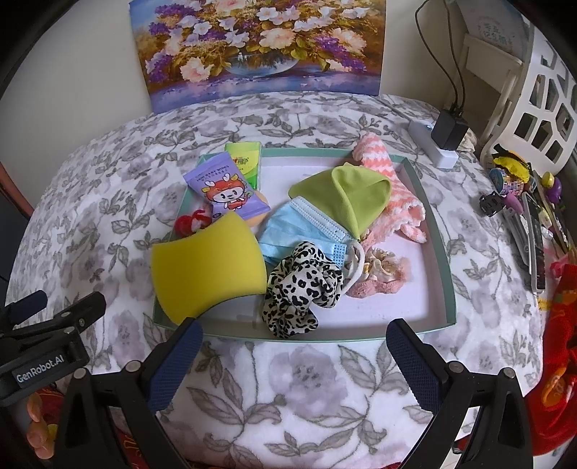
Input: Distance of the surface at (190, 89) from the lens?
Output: 0.395 metres
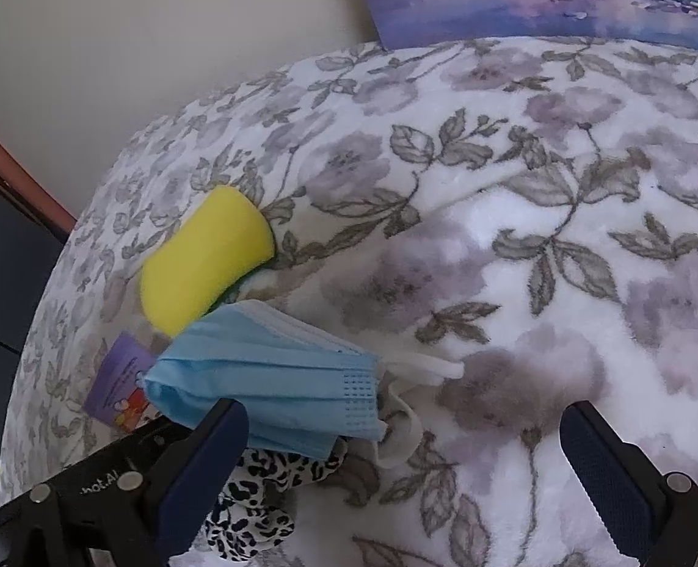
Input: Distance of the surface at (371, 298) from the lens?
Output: 0.181 metres
